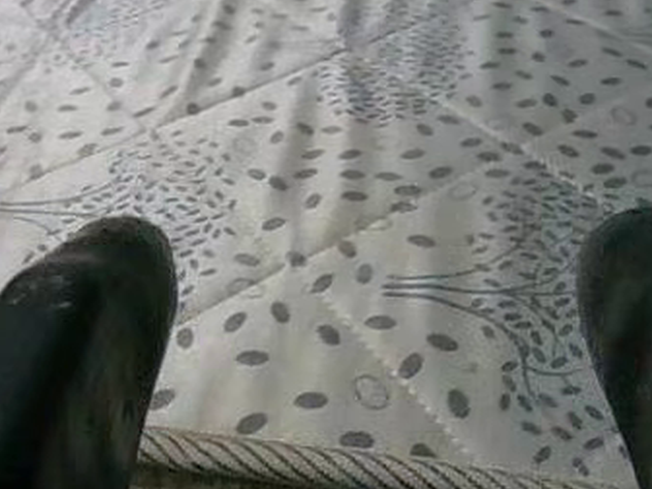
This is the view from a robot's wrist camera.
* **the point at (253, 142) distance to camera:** 310 millimeters
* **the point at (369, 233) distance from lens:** 266 millimeters
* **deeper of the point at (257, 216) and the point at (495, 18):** The point at (495, 18)
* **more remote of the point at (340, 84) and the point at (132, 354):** The point at (340, 84)
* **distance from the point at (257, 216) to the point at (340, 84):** 90 millimeters
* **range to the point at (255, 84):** 342 millimeters
